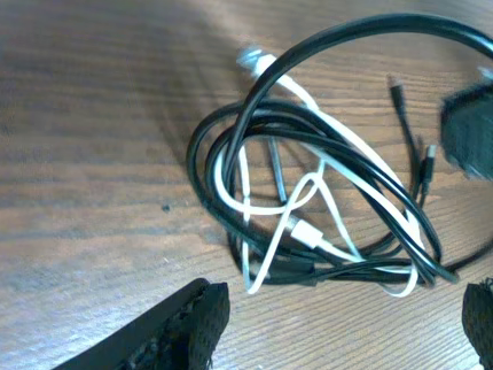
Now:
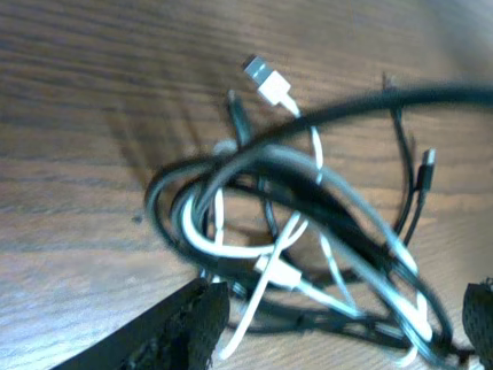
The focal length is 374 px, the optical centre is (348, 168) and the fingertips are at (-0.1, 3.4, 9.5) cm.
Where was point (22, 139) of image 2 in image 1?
[67, 147]
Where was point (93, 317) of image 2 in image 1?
[136, 291]
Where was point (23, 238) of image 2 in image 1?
[77, 227]
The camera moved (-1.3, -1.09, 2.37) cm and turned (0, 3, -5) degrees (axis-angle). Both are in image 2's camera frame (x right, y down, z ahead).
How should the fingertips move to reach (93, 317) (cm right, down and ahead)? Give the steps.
In image 1: (136, 291)
Lens distortion: small
Corrected for the turn = (136, 291) rotated by (0, -3, 5) degrees = (99, 275)
Disparity in y = 275 - 317 = -42 px
Pixels from centre = 275 - 168 = 107 px
Depth = (focal length * move down - pixels from centre * move ahead) / disparity = (374 * (-1.09) - 107 * 2.37) / (-42) = (-407.66 - 253.59) / (-42) = -661.25 / (-42) = 15.7 cm
Right of the camera ~ -10.8 cm
Down from the camera ~ 6.4 cm
Offset = (right, down, depth) - fingertips = (-10.8, 6.4, 15.7) - (-0.1, 3.4, 9.5) = (-10.7, 3.0, 6.2) cm
Between the fingers? no
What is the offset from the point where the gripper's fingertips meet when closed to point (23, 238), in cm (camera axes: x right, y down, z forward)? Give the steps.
In image 1: (77, 227)
Lens distortion: small
Corrected for the turn = (77, 227) rotated by (0, -3, 5) degrees = (42, 204)
Disparity in y = 204 - 238 = -34 px
Pixels from centre = 204 - 168 = 36 px
Depth = (focal length * move down - pixels from centre * move ahead) / disparity = (374 * (-1.09) - 36 * 2.37) / (-34) = (-407.66 - 85.32) / (-34) = -492.98 / (-34) = 14.5 cm
Right of the camera ~ -12.8 cm
Down from the camera ~ 2.8 cm
Offset = (right, down, depth) - fingertips = (-12.8, 2.8, 14.5) - (-0.1, 3.4, 9.5) = (-12.7, -0.6, 5.0) cm
Between the fingers? no
